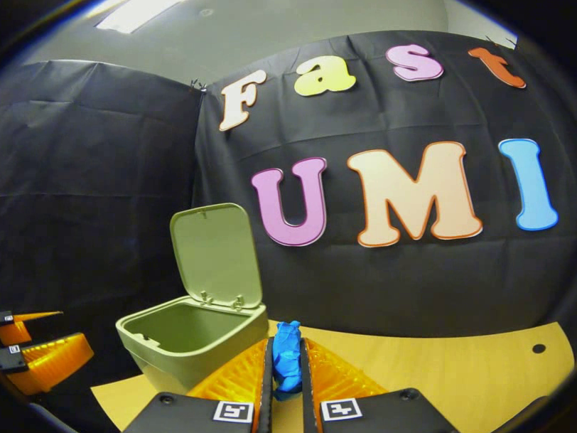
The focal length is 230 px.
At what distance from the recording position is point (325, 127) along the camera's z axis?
2.386ft

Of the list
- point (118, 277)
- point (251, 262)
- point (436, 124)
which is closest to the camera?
point (251, 262)

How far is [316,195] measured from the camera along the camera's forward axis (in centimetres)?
73.4

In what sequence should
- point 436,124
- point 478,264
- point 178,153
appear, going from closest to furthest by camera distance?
point 478,264 → point 436,124 → point 178,153

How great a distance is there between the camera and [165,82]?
2.732 ft

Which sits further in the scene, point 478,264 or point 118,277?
point 118,277

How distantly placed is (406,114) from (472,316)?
751 millimetres

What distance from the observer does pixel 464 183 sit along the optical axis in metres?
0.505

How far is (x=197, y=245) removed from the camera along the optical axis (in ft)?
1.330

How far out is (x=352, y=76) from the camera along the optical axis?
0.680m

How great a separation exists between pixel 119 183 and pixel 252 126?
0.594 metres

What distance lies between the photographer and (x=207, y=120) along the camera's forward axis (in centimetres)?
101.8

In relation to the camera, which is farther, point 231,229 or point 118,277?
point 118,277

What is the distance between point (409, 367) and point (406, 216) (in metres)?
0.482

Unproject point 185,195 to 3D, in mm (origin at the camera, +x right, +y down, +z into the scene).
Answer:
(-469, -119, 966)

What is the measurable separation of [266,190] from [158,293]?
0.645 metres

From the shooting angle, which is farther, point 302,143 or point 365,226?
point 302,143

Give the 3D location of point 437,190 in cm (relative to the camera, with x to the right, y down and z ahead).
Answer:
(42.4, -9.3, 54.7)

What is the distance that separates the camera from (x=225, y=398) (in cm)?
6.0

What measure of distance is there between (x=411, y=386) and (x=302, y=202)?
0.702m

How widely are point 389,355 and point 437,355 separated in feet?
0.489

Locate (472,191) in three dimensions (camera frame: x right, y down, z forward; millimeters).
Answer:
(528, -97, 492)

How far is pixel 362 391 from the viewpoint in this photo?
6.3 centimetres
